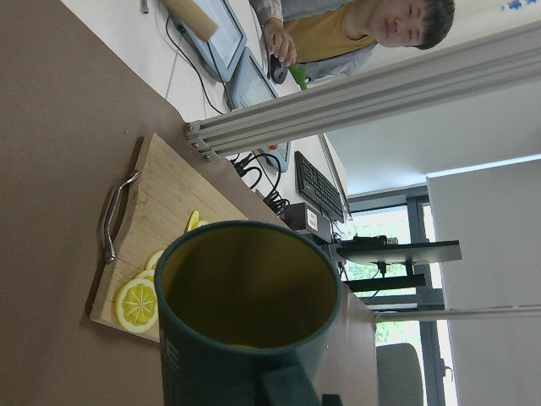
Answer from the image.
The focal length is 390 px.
How far is pixel (295, 215) from where the picture was taken? Reply in plain English.
Answer:
Somewhere near 112.3 cm.
Which would the camera see as farther away: pixel (407, 263) or pixel (89, 386)? Reply in plain English.
Answer:
Pixel (407, 263) is further away.
Identify whichever of pixel (7, 287) and pixel (237, 52) lies farther from the camera. Reply in plain English.
Answer:
Pixel (237, 52) is more distant.
Assess if pixel (340, 46) is at a larger distance from the camera than pixel (53, 183).
Answer:
Yes.
